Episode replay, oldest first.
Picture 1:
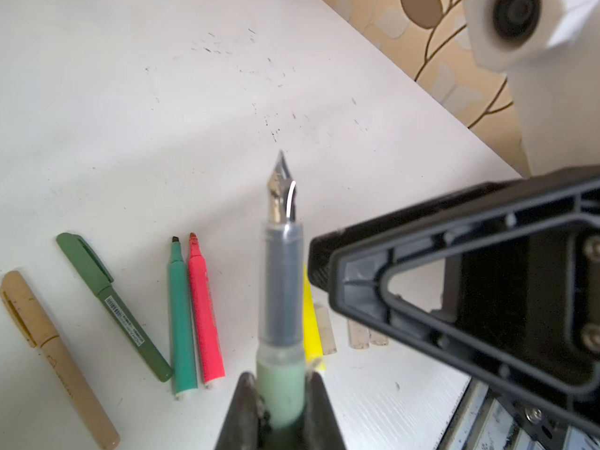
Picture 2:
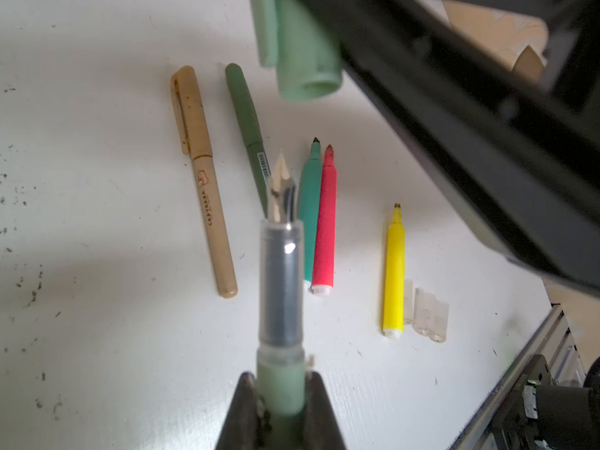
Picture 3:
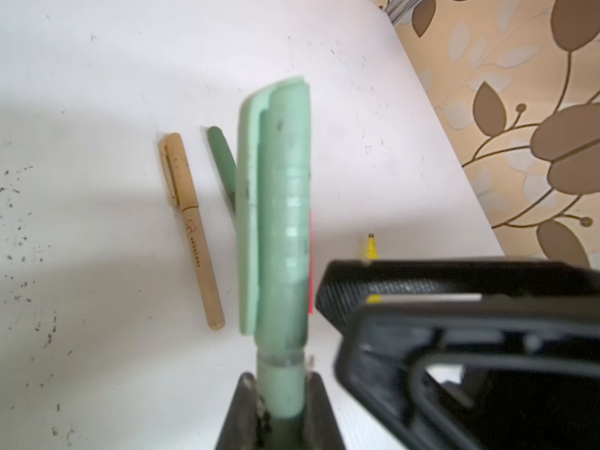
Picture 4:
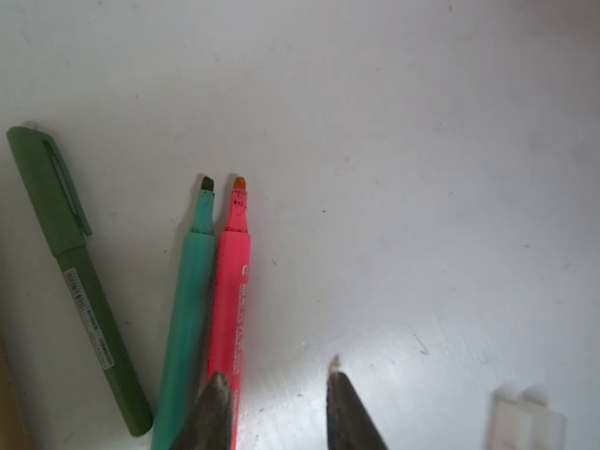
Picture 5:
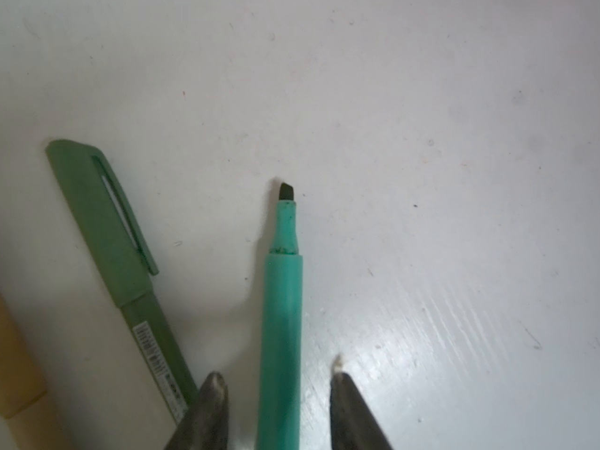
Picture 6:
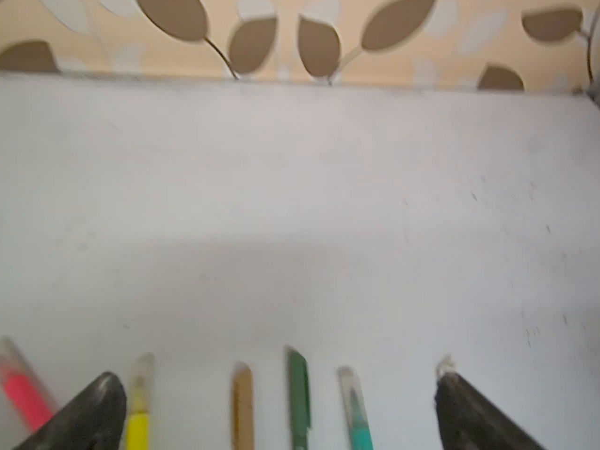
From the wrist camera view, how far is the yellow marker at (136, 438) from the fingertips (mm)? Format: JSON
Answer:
{"result_mm": 209}
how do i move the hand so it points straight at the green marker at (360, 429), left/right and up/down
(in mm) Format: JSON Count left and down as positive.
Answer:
{"left_mm": -67, "down_mm": 178}
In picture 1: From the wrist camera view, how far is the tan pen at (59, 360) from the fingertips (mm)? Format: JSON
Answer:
{"result_mm": 195}
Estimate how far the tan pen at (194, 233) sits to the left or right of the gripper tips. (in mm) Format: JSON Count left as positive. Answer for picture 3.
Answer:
{"left_mm": 59}
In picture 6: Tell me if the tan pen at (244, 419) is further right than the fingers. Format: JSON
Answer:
{"result": false}
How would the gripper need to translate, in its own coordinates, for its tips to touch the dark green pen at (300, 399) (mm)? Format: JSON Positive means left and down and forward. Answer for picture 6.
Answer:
{"left_mm": -16, "down_mm": 158, "forward_mm": 104}
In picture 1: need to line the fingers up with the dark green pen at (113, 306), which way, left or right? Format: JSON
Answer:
{"result": "left"}
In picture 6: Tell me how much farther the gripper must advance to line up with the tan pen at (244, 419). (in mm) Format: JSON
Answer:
{"result_mm": 90}
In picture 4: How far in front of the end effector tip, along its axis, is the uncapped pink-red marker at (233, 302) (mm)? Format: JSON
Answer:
{"result_mm": 46}
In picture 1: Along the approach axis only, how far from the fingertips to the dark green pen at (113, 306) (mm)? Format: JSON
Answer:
{"result_mm": 117}
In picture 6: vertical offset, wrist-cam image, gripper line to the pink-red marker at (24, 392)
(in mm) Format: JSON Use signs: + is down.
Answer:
{"down_mm": 144}
